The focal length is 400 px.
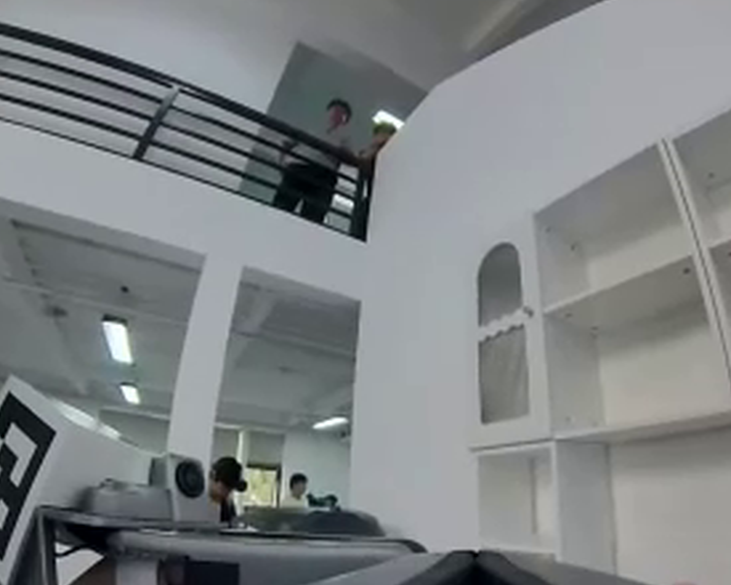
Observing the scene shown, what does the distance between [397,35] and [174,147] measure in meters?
2.699

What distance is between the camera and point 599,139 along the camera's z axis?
4.061 ft

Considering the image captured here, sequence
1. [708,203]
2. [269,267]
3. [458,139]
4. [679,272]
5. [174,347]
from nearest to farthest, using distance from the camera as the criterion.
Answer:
[679,272], [708,203], [458,139], [269,267], [174,347]

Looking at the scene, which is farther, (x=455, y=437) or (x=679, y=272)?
(x=455, y=437)

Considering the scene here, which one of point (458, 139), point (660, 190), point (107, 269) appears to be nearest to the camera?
point (660, 190)

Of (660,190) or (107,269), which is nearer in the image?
(660,190)

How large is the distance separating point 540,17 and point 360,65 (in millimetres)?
1985

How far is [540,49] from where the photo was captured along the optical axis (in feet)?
5.821

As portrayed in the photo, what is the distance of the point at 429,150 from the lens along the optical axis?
248.9cm

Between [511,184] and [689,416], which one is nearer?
[689,416]

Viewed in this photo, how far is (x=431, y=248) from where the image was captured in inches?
80.93

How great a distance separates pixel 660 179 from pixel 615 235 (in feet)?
0.795

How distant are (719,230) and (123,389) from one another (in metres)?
6.220

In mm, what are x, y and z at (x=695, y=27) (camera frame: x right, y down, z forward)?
(1057, -982, 976)

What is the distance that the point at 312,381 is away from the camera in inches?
195.30

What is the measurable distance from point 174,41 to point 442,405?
3.648 metres

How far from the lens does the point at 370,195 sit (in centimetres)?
327.0

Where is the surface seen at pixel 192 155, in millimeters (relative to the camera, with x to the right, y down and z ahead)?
(-1234, -960, 2849)

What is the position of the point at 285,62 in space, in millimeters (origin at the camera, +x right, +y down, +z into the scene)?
(-824, -2155, 3706)

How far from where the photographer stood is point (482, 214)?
5.723 feet

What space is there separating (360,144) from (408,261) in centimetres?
219.4

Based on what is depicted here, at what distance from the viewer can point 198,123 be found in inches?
116.73

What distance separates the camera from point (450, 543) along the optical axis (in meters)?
1.293
